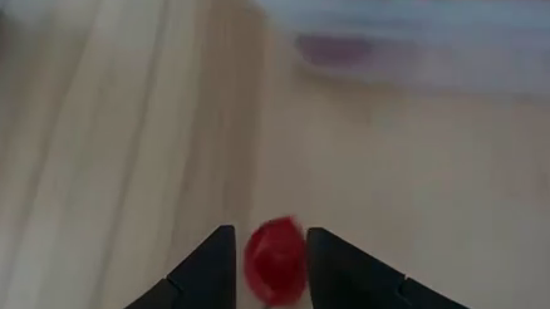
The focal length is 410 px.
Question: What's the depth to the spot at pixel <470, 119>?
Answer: ~159 mm

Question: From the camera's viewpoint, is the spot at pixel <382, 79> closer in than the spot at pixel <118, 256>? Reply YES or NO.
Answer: NO

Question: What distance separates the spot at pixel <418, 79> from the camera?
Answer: ~170 mm

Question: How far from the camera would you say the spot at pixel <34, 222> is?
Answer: ~150 mm

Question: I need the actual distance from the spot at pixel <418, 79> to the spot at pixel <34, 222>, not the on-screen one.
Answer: ~163 mm

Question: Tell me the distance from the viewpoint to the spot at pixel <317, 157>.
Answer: ~156 mm

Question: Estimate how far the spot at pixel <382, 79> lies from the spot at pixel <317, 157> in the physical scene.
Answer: ~44 mm

